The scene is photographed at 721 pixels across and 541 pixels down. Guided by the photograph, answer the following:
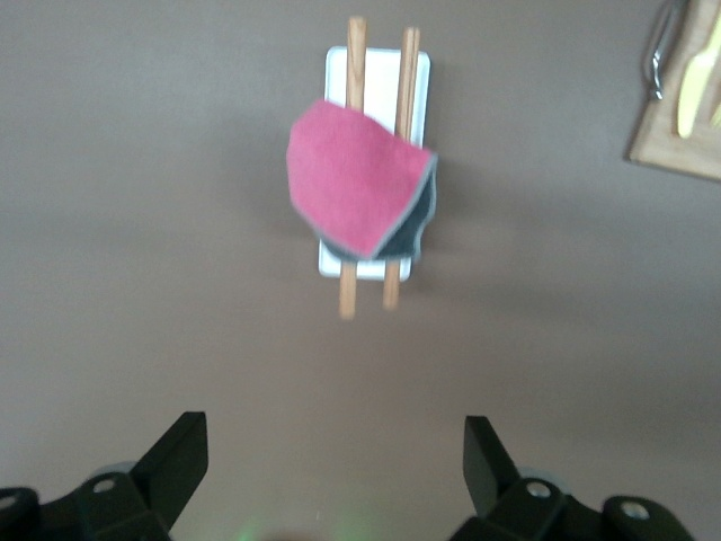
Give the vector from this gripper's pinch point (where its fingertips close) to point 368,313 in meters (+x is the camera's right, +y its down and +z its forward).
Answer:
(0.016, -0.016, 0.365)

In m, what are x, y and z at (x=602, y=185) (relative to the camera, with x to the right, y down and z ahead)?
(0.264, -0.100, 0.481)

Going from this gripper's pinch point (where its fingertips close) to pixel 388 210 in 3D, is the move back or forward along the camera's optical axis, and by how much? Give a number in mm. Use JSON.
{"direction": "forward", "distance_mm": 185}

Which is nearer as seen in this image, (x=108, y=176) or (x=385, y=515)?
(x=108, y=176)

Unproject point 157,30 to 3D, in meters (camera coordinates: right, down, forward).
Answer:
(-0.210, -0.249, 0.440)

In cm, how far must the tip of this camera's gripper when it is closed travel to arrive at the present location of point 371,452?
46.0

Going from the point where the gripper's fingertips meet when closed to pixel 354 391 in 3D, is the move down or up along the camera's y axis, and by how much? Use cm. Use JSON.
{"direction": "down", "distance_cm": 8.7}

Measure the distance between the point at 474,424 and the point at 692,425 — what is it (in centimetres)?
60.2

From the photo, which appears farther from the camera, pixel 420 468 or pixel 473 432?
pixel 420 468

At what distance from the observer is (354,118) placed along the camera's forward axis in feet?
1.089

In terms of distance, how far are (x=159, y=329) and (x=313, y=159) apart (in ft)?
1.094

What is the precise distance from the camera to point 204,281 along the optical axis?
519 millimetres

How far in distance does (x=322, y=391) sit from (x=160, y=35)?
440 mm

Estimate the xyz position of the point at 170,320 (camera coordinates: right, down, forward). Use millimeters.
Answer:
(-238, 56, 535)

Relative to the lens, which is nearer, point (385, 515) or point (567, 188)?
point (567, 188)

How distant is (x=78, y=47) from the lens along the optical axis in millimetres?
445

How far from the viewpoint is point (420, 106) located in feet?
1.477

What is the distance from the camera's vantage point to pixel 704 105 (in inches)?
17.47

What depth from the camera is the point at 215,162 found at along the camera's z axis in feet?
1.570

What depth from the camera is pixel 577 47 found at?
0.440 meters

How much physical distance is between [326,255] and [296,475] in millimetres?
319

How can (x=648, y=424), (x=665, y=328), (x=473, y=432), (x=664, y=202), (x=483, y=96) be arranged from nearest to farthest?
(x=473, y=432) < (x=483, y=96) < (x=664, y=202) < (x=665, y=328) < (x=648, y=424)

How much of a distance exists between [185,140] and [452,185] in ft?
0.970

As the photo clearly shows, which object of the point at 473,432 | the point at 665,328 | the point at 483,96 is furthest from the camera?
the point at 665,328

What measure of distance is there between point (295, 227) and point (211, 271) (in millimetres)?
115

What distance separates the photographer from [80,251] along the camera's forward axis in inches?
20.07

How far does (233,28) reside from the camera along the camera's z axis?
0.439m
